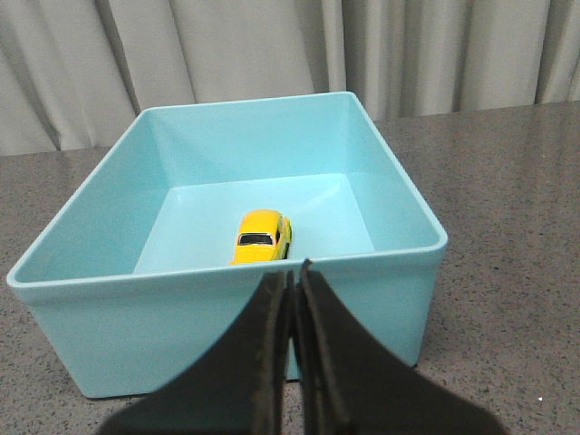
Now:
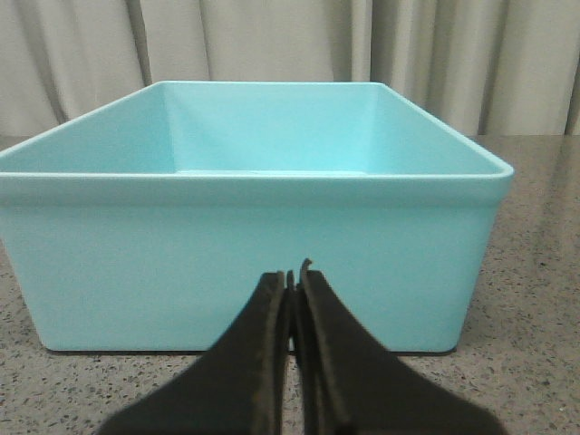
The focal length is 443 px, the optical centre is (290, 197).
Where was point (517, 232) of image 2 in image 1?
[477, 233]
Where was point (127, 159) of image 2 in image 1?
[125, 200]
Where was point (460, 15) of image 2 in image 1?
out of view
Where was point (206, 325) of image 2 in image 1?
hidden
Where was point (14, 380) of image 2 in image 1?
[65, 426]
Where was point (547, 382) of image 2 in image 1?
[487, 390]
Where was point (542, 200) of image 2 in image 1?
[503, 192]
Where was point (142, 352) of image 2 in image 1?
hidden
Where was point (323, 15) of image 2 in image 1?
[295, 12]
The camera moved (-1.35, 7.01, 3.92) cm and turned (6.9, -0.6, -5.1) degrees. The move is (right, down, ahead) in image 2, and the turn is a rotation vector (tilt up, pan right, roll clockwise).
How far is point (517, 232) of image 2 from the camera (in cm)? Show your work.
Same point in image 1: (477, 233)
Lens distortion: small
With the camera's turn undone = (477, 233) rotated by (-6.9, 0.6, 5.1) degrees = (480, 305)
Disparity in y = 305 - 232 = 73 px
Pixels from centre = 305 - 197 = 108 px
Depth = (focal length · move down - pixels from centre · move ahead) / disparity = (443 · 7.01 - 108 · 3.92) / 73 = (3105.43 - 423.36) / 73 = 2682.07 / 73 = 36.7 cm
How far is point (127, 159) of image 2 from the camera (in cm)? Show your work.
Same point in image 1: (125, 200)
Lens distortion: small
With the camera's turn undone = (125, 200) rotated by (-6.9, 0.6, 5.1) degrees = (127, 239)
Disparity in y = 239 - 159 = 80 px
Pixels from centre = 239 - 197 = 42 px
Depth = (focal length · move down - pixels from centre · move ahead) / disparity = (443 · 7.01 - 42 · 3.92) / 80 = (3105.43 - 164.64) / 80 = 2940.79 / 80 = 36.8 cm
